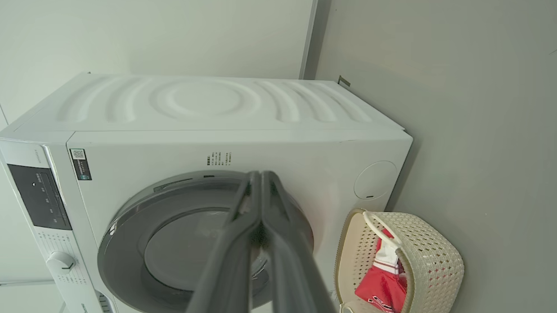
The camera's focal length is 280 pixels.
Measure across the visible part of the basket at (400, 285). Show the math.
Actual span ≈ 25.0 cm
Edge pixels: (336, 279), (457, 291)
Span in the image = √((457 − 336)² + (291 − 279)²) = 122 px
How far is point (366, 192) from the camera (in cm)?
56.5
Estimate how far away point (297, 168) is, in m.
0.527
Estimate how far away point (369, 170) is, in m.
0.543
